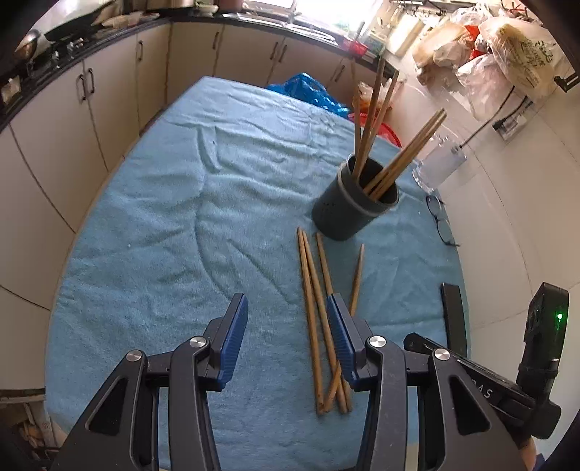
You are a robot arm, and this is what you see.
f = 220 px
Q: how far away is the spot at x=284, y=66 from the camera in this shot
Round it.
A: Approximately 104 cm.
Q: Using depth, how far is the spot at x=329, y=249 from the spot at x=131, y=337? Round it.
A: About 26 cm, straight-line.
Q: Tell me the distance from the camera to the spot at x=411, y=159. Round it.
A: Approximately 24 cm.
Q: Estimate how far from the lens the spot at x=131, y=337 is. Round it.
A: Roughly 17 cm from the viewpoint.
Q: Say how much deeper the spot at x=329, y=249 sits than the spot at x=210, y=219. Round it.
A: It's 4 cm deeper.
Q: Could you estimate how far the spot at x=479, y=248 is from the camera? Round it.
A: Roughly 47 cm.
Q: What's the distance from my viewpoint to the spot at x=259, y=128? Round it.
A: Its depth is about 37 cm.
